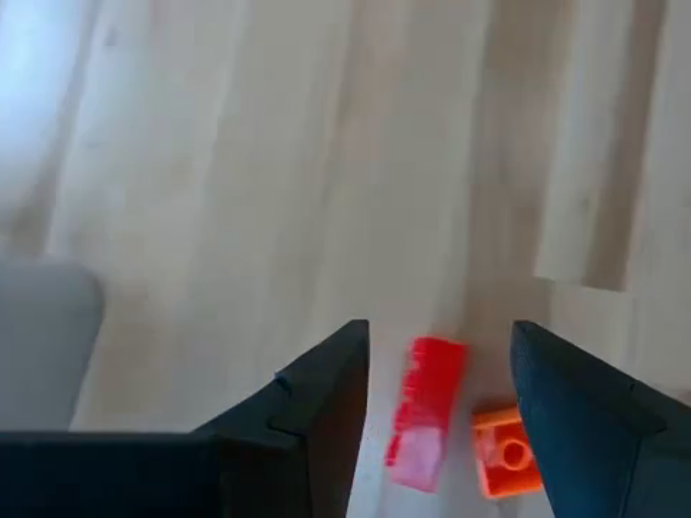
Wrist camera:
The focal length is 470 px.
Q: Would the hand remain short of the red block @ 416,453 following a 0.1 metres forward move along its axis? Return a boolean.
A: false
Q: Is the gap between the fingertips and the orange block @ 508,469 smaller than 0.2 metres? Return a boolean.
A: true
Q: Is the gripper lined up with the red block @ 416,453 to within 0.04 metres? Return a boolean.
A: false
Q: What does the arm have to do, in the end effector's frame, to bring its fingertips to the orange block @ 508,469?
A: 0.037 metres to the right, 0.106 metres down, 0.071 metres forward
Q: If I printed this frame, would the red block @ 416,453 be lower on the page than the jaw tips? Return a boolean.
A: true
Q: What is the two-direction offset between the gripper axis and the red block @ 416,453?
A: 0.005 metres to the left, 0.100 metres down
